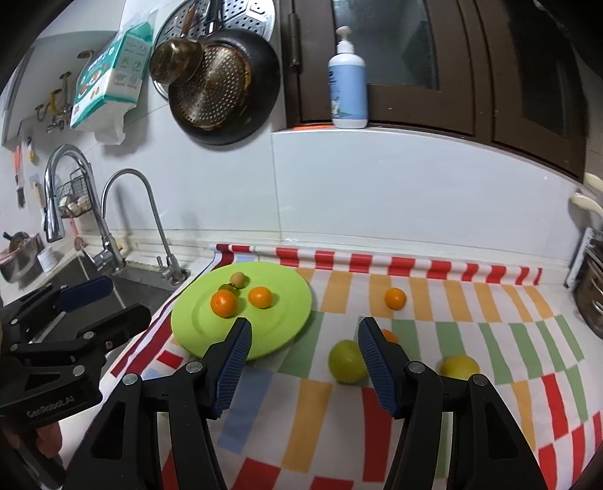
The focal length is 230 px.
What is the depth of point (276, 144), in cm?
35.4
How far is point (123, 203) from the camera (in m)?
0.511
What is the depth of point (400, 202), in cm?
35.6
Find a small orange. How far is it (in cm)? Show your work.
Pixel: (260, 296)
Edges: (248, 297), (272, 297)
Span in the image = 272 - 248 = 24 px
Actual span: about 3.7 cm
Depth = focal length * actual span / span in the image = 230 * 3.7 / 24 = 35.5 cm
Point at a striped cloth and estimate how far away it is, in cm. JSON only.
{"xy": [294, 429], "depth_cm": 18.9}
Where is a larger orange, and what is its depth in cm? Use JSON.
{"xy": [222, 303], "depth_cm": 31.4}
